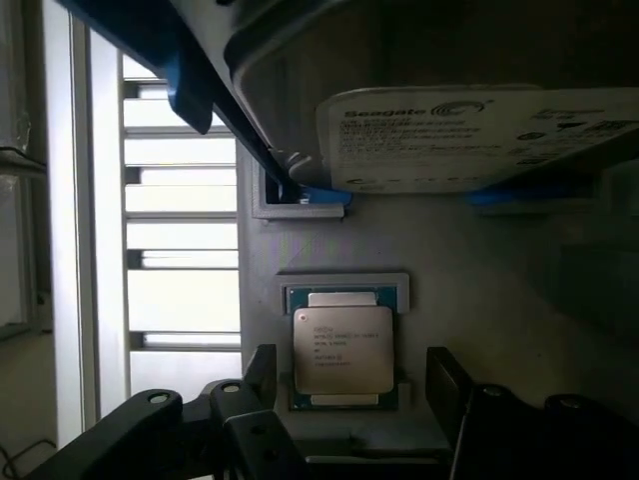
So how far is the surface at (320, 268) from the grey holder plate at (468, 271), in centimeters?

~6.6 cm

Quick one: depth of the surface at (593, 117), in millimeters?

The depth is 68 mm.

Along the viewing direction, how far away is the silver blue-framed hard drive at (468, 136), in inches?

Around 3.1 in.

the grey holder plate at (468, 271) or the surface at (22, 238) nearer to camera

The grey holder plate at (468, 271), I think.

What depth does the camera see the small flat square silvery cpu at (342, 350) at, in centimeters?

Roughly 16.6 cm.

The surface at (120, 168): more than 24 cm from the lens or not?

no

